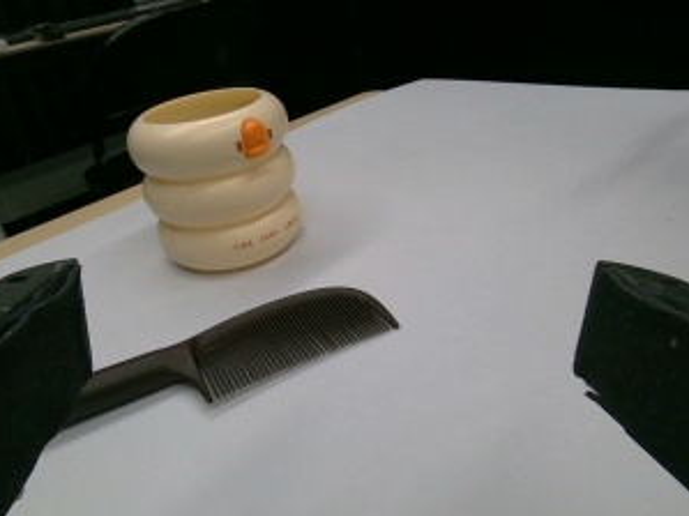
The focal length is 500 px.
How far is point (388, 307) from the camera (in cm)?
27.3
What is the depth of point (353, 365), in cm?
23.9
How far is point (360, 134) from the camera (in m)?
0.530
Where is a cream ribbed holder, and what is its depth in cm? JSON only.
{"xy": [206, 148], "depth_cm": 28.3}
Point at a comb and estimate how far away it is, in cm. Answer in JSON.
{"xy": [323, 319], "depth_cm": 26.5}
